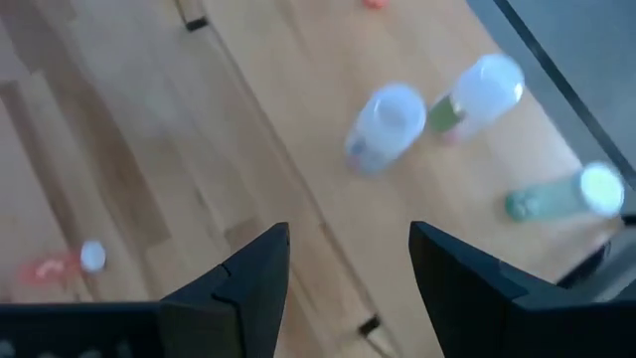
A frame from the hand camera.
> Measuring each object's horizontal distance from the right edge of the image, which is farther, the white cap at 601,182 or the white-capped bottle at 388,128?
The white-capped bottle.
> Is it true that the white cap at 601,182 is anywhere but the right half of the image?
No.
